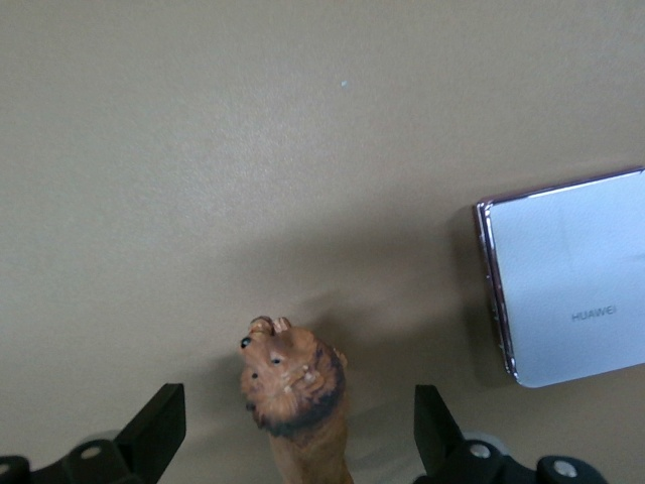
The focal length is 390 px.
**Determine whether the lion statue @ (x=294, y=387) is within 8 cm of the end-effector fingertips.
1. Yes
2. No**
1. Yes

